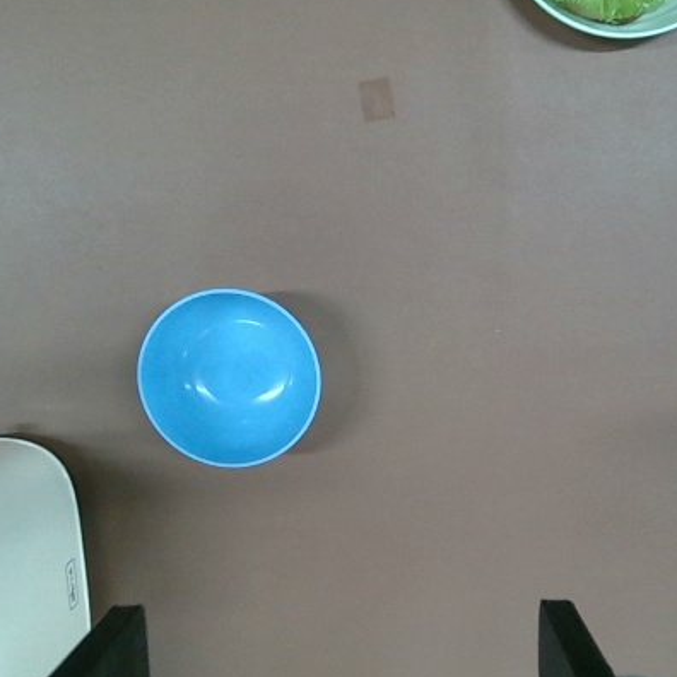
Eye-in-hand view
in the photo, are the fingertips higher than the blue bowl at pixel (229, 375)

No.

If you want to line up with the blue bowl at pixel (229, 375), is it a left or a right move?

For the blue bowl at pixel (229, 375), it's left.

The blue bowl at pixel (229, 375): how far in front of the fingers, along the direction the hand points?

The blue bowl at pixel (229, 375): 379 mm.

